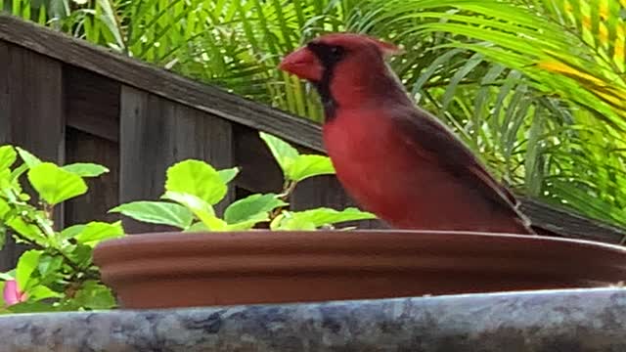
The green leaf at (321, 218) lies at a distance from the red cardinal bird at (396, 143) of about 80 mm.
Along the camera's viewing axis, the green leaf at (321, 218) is 1035 mm out.
